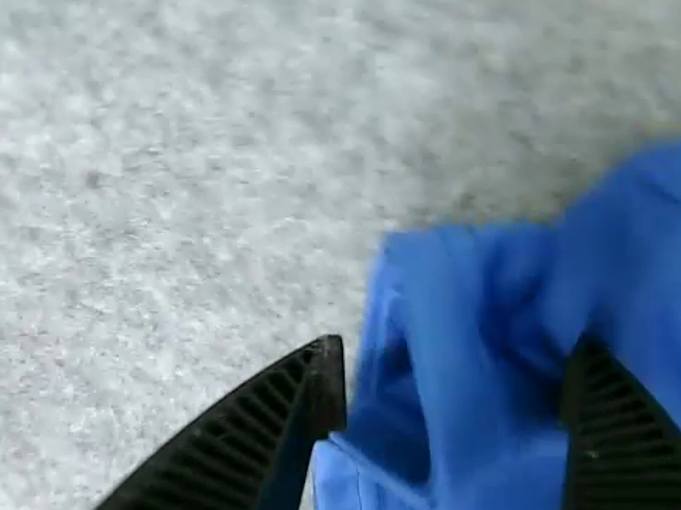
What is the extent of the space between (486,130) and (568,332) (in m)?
0.047

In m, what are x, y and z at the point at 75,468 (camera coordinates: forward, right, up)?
(0.190, -0.076, -0.061)

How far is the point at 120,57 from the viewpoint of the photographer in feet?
0.443

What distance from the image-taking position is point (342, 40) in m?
0.132

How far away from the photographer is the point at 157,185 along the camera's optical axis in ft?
0.485

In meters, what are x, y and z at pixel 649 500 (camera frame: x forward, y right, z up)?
(0.083, 0.040, -0.032)

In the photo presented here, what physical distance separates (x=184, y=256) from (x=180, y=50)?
0.157ft

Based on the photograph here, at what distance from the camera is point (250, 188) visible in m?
0.147

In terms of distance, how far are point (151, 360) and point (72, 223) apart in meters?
0.042

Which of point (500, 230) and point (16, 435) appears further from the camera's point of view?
point (16, 435)

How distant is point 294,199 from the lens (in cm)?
14.8

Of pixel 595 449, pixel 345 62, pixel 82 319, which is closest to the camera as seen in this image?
pixel 595 449

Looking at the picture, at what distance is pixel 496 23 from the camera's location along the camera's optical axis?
12.9 cm

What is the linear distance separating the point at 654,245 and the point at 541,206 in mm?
25

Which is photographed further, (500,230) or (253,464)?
(500,230)

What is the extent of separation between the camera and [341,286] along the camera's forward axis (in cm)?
15.8

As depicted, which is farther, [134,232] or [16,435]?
[16,435]

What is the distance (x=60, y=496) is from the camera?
7.70 inches

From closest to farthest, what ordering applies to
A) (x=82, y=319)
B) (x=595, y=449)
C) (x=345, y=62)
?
(x=595, y=449) → (x=345, y=62) → (x=82, y=319)

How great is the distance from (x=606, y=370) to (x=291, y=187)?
0.077 m

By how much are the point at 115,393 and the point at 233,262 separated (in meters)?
0.054

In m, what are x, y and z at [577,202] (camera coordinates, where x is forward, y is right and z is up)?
(0.143, 0.053, 0.012)

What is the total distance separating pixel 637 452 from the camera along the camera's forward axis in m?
0.092
